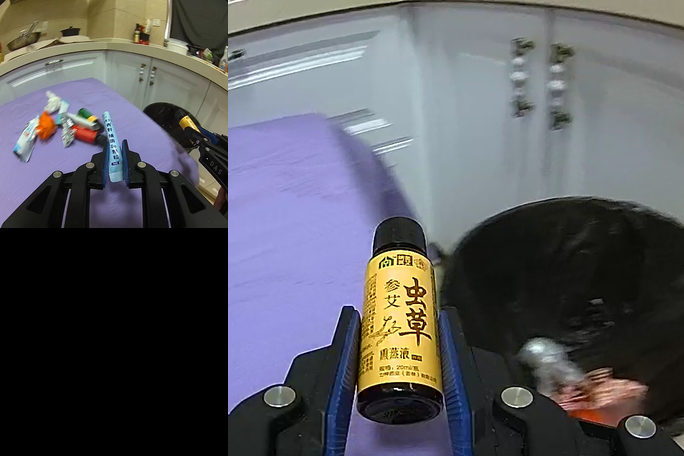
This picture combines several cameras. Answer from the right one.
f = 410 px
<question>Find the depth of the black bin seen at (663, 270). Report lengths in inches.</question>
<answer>14.0 inches</answer>
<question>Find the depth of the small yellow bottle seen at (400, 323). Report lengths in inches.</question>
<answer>4.4 inches</answer>
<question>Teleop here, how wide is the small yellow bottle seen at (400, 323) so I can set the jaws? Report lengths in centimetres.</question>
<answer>2.3 centimetres</answer>
